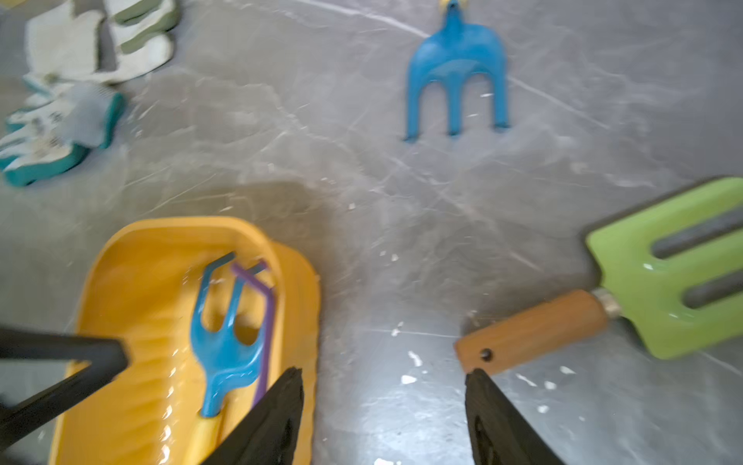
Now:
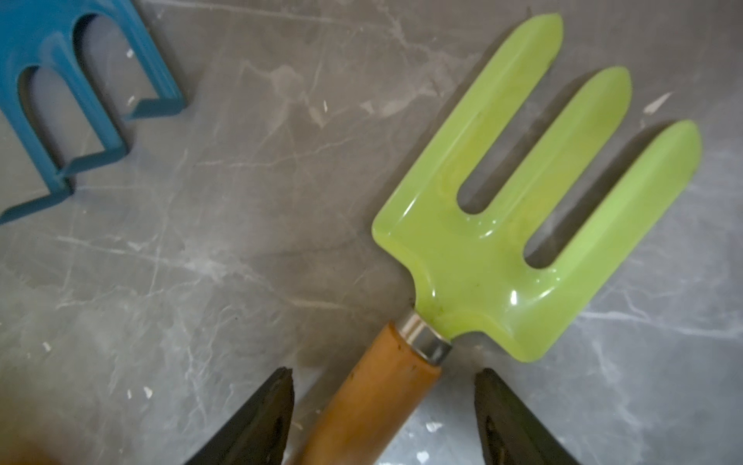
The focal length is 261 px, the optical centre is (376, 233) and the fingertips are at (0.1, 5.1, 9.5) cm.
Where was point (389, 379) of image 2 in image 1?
[581, 310]
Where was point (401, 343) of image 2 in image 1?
[593, 297]
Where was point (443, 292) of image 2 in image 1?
[620, 290]
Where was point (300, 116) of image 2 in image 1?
[566, 163]
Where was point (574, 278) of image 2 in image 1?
[707, 326]
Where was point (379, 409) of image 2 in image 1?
[570, 322]
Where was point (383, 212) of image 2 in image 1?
[600, 232]
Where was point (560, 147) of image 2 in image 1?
[726, 250]
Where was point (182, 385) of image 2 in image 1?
[417, 264]
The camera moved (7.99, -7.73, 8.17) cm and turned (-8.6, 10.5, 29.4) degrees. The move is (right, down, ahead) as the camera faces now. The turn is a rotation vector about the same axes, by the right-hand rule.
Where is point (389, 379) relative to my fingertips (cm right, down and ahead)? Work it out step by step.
In image 1: (581, 310)
Lens distortion: small
Corrected for the turn = (581, 310) rotated by (8.6, -10.5, -29.4) degrees = (514, 179)
Shift in y = 179 − 379 = -200 px
Pixels from centre = 179 − 233 = -54 px
Depth = (focal length × move down − pixels from centre × move ahead) / shift = (261 × (-7.73) − (-54) × 8.17) / (-200) = (-2017.53 − (-441.18)) / (-200) = -1576.35 / (-200) = 7.9 cm
Right of the camera ≈ 0.4 cm
Down from the camera ≈ 4.1 cm
From the fingertips = (right, down, depth) − fingertips = (0.4, 4.1, 7.9) − (0.1, 5.1, 9.5) = (0.3, -1.0, -1.6) cm
Between the fingers? maybe
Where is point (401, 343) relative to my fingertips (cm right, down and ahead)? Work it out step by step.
In image 1: (593, 297)
Lens distortion: small
Corrected for the turn = (593, 297) rotated by (8.6, -10.5, -29.4) degrees = (518, 164)
Shift in y = 164 − 343 = -179 px
Pixels from centre = 164 − 233 = -69 px
Depth = (focal length × move down − pixels from centre × move ahead) / shift = (261 × (-7.73) − (-69) × 8.17) / (-179) = (-2017.53 − (-563.73)) / (-179) = -1453.8 / (-179) = 8.1 cm
Right of the camera ≈ 0.8 cm
Down from the camera ≈ 3.2 cm
From the fingertips = (right, down, depth) − fingertips = (0.8, 3.2, 8.1) − (0.1, 5.1, 9.5) = (0.7, -1.9, -1.4) cm
Between the fingers? no
